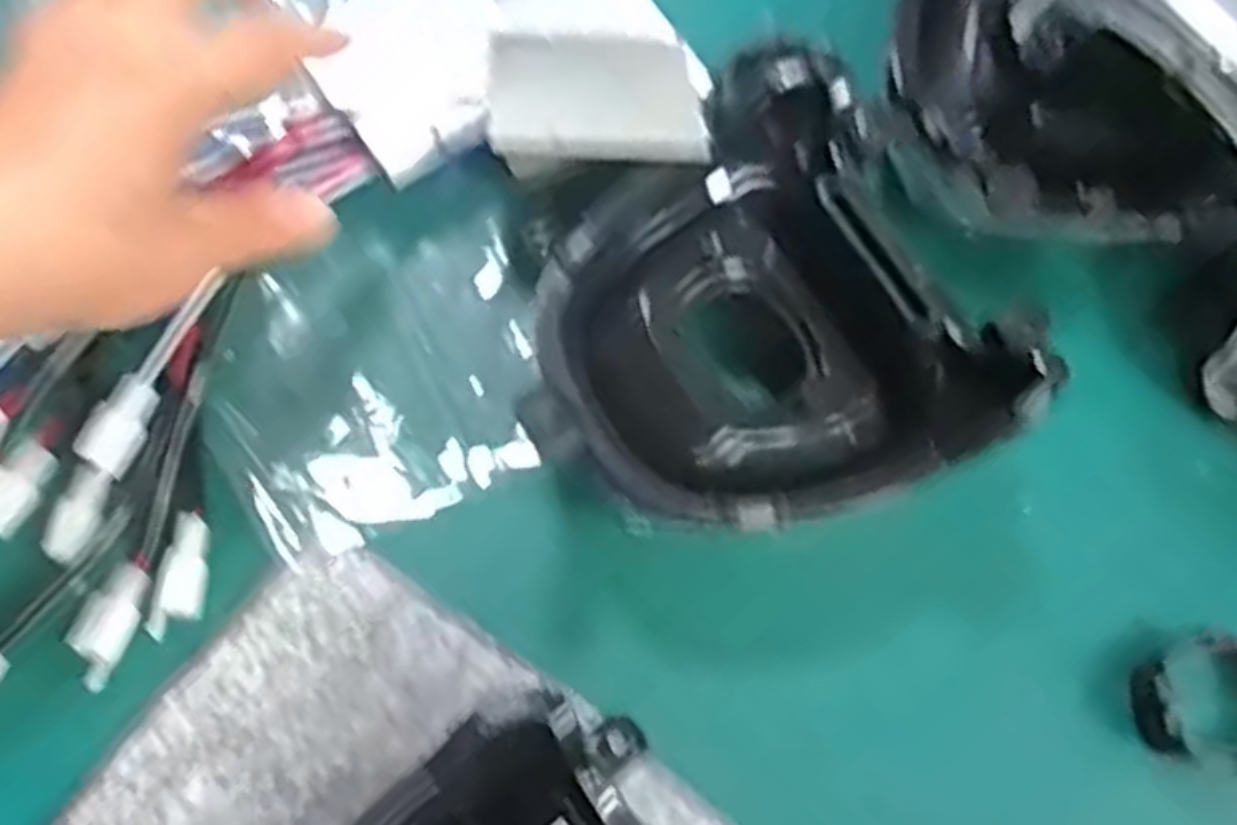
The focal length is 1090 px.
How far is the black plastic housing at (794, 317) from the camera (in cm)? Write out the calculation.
Edge pixels: (538, 449), (865, 205)
True size: about 12.7 cm
Apparent size = sqrt((865 - 538)^2 + (449 - 205)^2) = 408 px
Distance from the camera = focal length * true size / apparent size = 1090 * 12.7 / 408 = 33.9 cm
